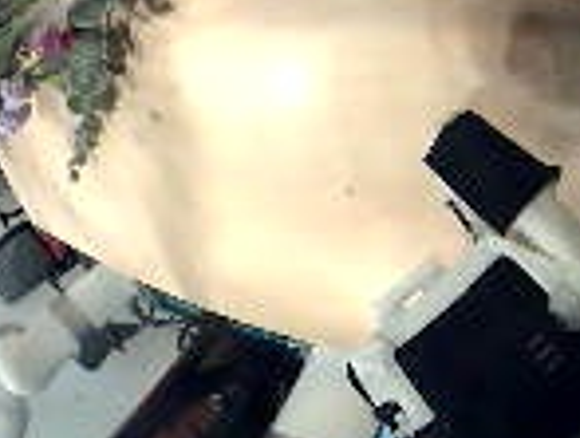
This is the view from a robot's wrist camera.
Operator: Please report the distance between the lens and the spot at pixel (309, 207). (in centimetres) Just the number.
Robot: 16.8
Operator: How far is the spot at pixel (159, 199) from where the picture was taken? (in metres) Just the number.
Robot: 0.233
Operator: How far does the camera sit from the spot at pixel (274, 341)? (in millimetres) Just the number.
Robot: 425
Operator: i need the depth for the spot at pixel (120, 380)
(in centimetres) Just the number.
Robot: 159.8
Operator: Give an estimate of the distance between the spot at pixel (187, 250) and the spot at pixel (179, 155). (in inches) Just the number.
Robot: 4.2
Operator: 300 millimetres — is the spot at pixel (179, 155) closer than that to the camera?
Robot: yep
